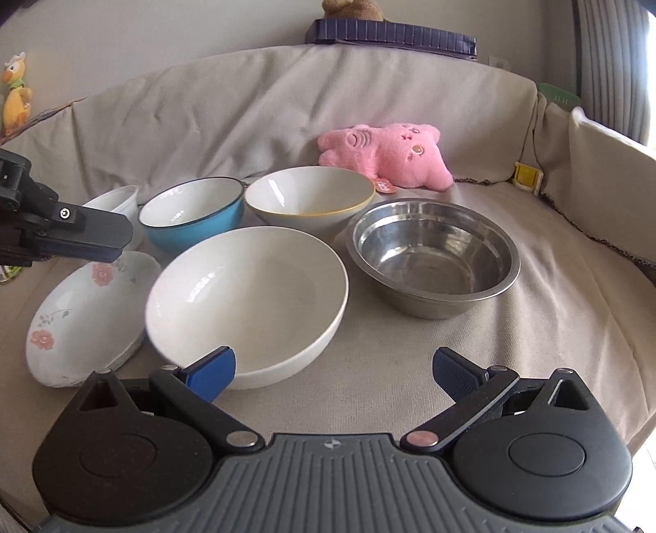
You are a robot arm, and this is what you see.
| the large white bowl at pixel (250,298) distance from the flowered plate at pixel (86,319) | 8.1 inches |
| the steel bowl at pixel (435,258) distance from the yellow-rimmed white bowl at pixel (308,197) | 7.2 inches |
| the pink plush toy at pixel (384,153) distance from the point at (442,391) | 16.0 inches |
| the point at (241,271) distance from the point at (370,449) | 9.5 inches |
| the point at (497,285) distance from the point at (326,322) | 5.6 inches |
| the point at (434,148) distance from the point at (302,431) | 19.5 inches |
